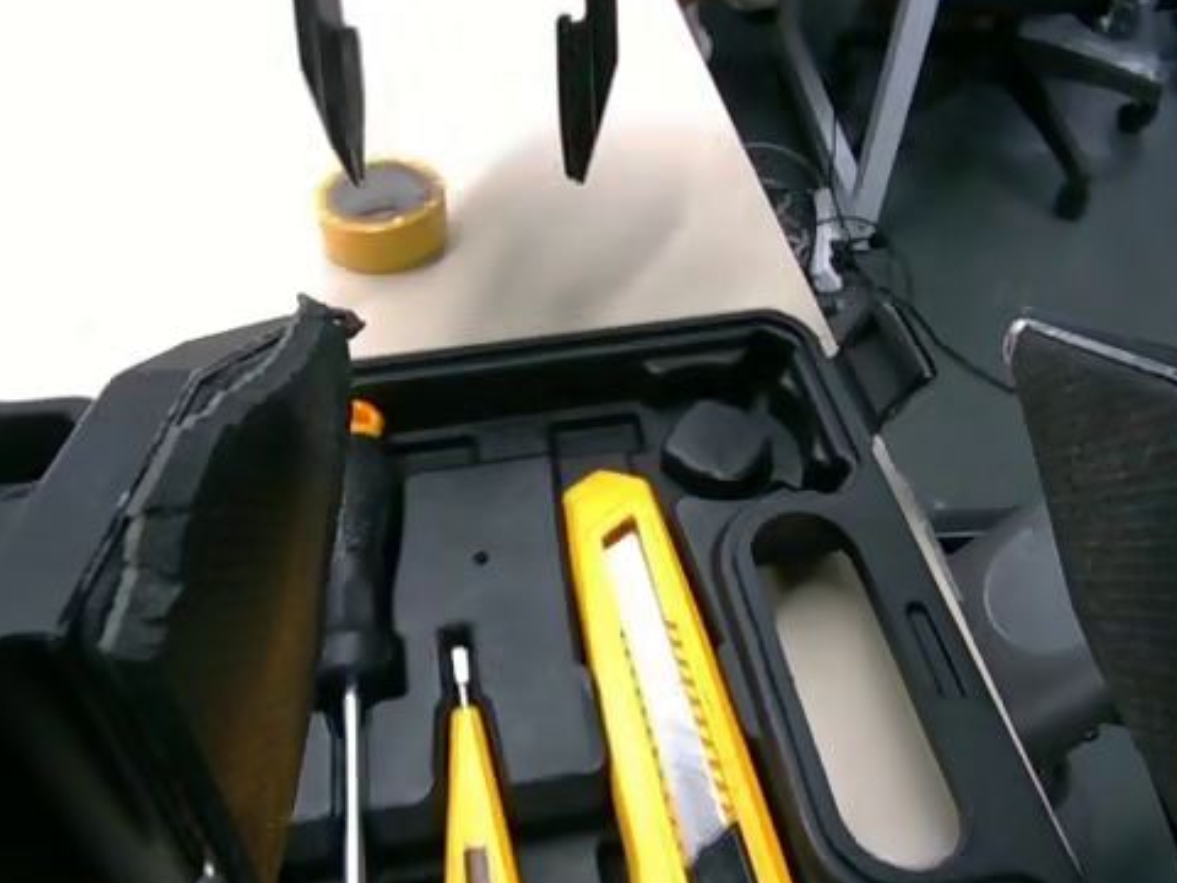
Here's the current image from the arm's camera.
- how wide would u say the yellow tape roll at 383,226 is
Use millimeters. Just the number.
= 47
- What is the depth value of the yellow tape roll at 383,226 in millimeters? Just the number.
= 364
